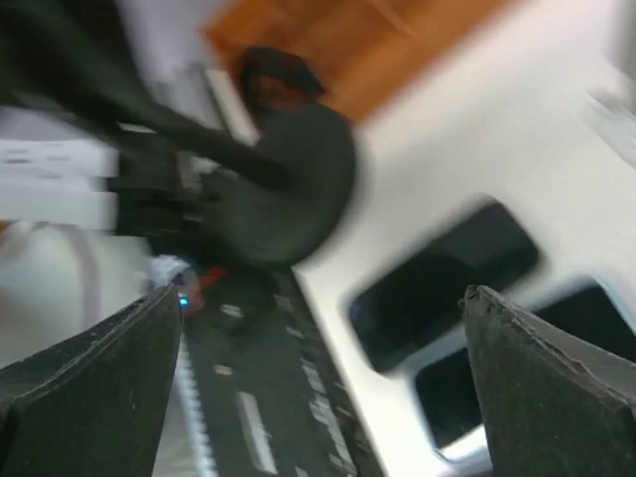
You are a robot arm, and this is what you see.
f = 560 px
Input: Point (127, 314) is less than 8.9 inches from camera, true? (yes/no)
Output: Yes.
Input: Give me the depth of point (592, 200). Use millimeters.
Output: 393 millimeters.
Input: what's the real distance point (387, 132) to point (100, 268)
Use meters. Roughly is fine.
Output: 0.38 meters.
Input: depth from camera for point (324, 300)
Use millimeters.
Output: 478 millimeters.
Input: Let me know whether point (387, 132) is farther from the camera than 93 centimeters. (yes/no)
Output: No.
